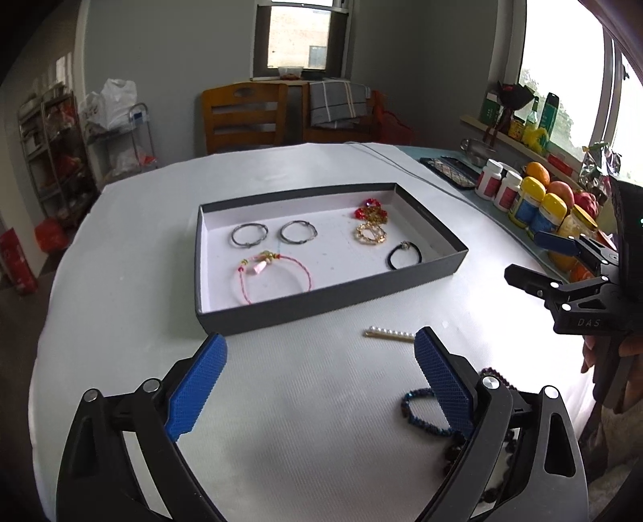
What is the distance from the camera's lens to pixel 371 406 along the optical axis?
0.173m

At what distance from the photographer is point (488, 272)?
299 millimetres

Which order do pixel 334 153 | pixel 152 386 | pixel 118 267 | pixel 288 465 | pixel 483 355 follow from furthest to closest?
1. pixel 334 153
2. pixel 118 267
3. pixel 483 355
4. pixel 288 465
5. pixel 152 386

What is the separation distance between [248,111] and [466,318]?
121.2cm

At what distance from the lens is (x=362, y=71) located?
3.458 ft

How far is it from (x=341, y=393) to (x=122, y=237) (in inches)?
14.71

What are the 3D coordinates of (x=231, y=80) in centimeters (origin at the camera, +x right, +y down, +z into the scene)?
(-44.6, -92.2, 91.6)

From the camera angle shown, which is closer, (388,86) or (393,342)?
(393,342)

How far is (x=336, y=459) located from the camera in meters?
0.140

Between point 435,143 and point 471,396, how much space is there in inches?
51.88

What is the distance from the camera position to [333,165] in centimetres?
49.9

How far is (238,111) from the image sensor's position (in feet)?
3.219

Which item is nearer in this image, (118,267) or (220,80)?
(118,267)

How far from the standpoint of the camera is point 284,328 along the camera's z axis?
221 millimetres

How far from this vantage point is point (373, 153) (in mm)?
587

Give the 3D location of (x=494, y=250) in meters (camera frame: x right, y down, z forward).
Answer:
(0.288, -0.024, 0.339)

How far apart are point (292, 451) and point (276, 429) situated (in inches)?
0.84

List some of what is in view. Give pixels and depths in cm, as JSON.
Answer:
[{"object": "pearl hairpin", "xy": [389, 333], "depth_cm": 22.0}, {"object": "grey tray", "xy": [322, 307], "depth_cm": 22.5}]
